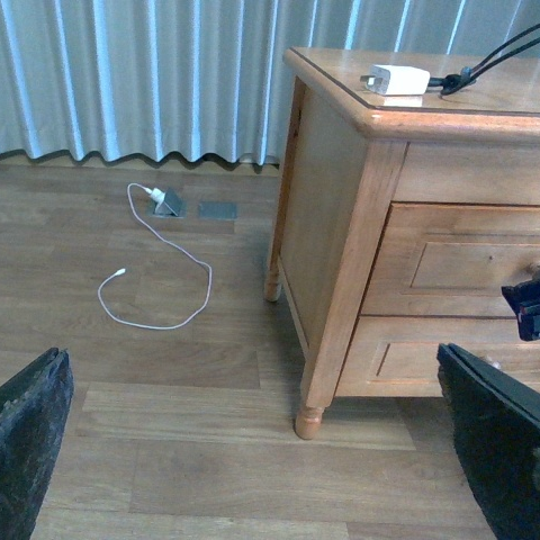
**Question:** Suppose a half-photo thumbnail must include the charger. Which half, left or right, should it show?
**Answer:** Right

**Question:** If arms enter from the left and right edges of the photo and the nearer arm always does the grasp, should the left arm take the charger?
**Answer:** No

